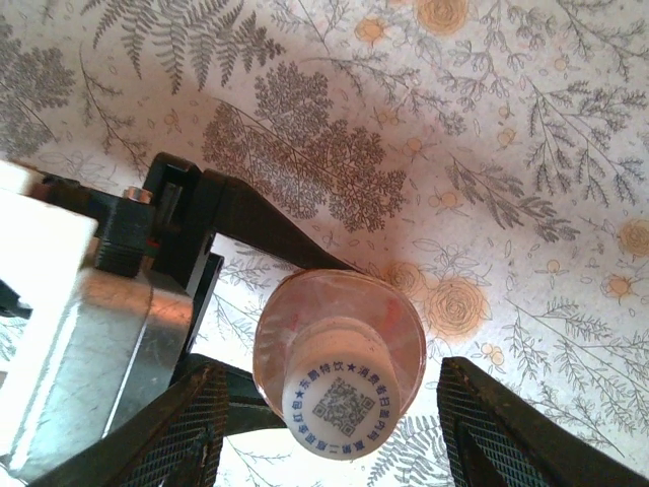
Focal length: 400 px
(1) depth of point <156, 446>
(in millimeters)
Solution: about 60 millimeters
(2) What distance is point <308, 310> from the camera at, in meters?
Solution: about 0.147 meters
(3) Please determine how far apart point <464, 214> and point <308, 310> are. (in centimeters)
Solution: about 18.1 centimeters
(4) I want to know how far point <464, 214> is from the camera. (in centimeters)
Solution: about 28.5 centimeters
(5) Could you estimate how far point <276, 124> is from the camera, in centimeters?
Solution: about 29.1 centimeters
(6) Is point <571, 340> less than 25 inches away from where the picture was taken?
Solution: yes
